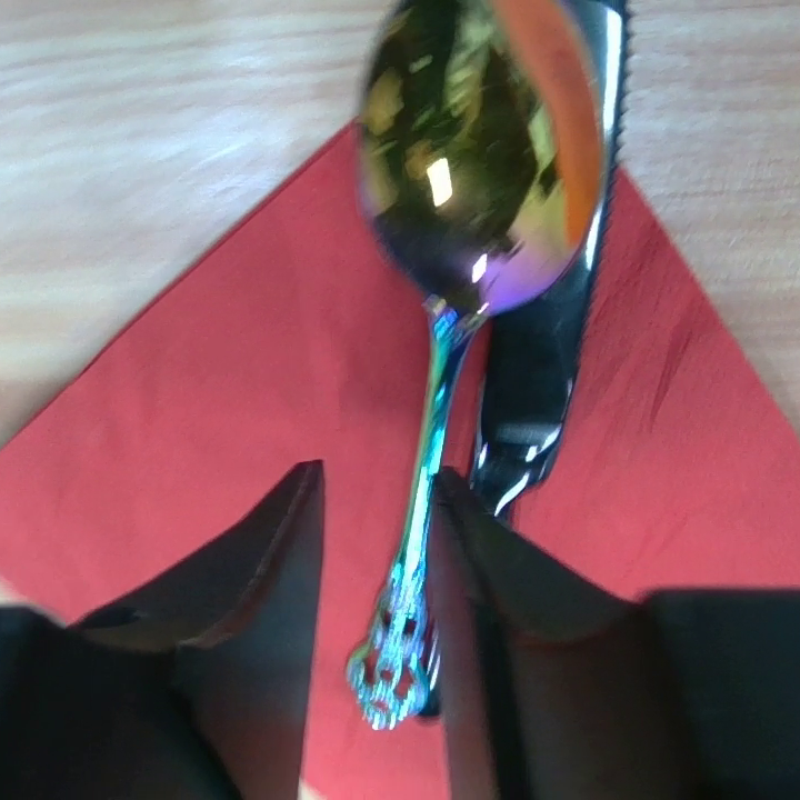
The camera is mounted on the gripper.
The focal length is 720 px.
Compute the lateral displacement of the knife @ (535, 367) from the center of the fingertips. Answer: right 3.4 cm
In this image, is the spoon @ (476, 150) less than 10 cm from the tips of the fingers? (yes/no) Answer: yes
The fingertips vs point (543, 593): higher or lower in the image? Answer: higher
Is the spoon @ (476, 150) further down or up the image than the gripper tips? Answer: up
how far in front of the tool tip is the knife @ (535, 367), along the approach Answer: about 1.9 cm
